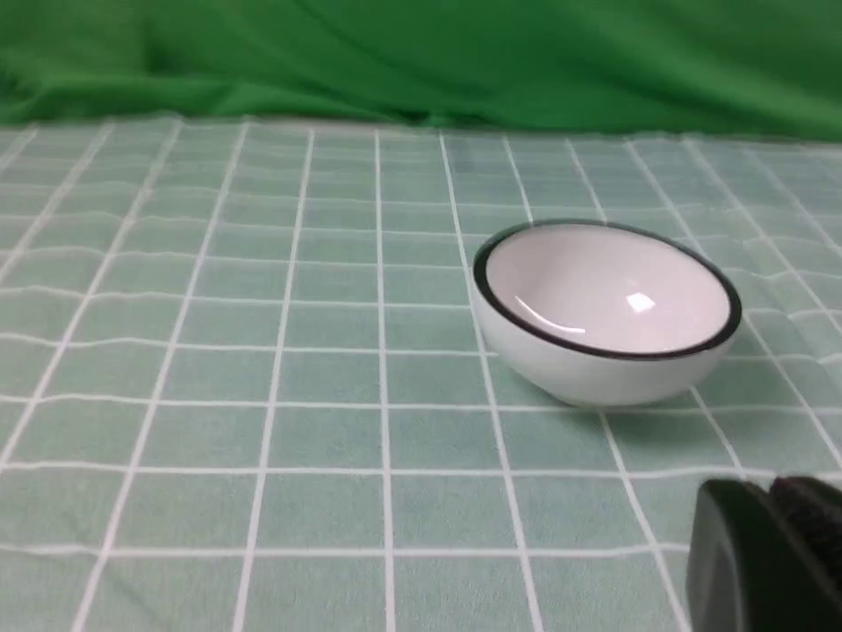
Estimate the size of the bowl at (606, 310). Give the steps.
Real size ≈ 11.0 cm
Opposite edges: (475, 313), (741, 313)
Size in pixels = 741 − 475 = 266 px
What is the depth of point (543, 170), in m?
0.562
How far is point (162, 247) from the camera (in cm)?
43.6
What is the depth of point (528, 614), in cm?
26.5
